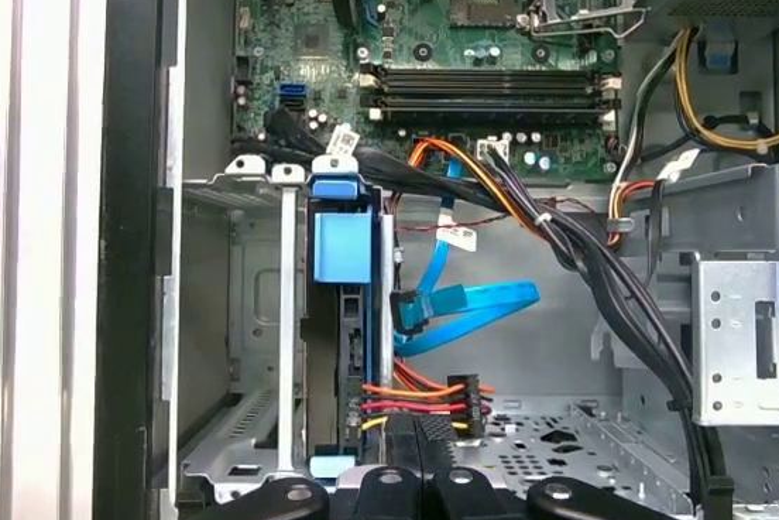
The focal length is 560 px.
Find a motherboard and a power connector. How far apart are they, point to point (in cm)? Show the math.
Motherboard: at (481, 6), depth ≈ 35.7 cm
Power connector: at (463, 397), depth ≈ 22.0 cm
Difference in the image plane ≈ 21.0 cm
Depth difference = 35.7 - 22.0 = 13.7 cm
Distance = √(difference in the image plane² + depth difference²) = √(21.0² + 13.7²) = 25.1 cm
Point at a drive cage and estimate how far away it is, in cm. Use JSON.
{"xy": [234, 345], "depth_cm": 36.2}
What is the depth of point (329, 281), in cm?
21.2
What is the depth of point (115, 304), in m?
0.195
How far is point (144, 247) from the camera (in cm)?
19.6
